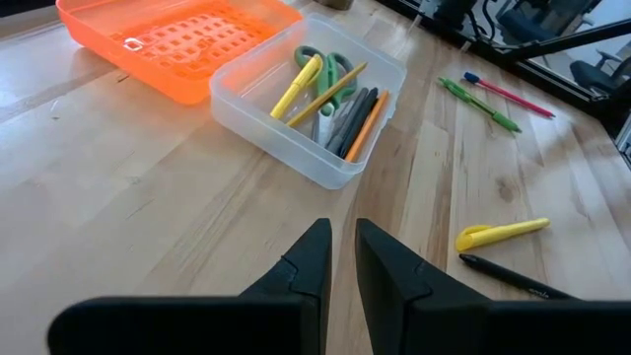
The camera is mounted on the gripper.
**Robot self-check: advance 6in in gripper direction; still short of the orange tray near 170,39? Answer yes or no.**
Yes.

**Robot self-check: advance 10in in gripper direction; still short of the yellow marker near 478,236? Answer yes or no.**
No.

**Robot self-check: advance 30in in gripper direction; still short of the green pen near 458,92? Answer yes or no.**
No.

**Robot self-check: advance 2in in gripper direction; still short of the black pen near 476,262? Answer yes or no.**
Yes.

**how far should the hand go to the side and up or down to be in front of the yellow marker near 478,236**
Right: 4.9in, down: 3.2in.

**How far should the hand move laterally to line up with the green pen near 458,92?**
Right: 7.7in.

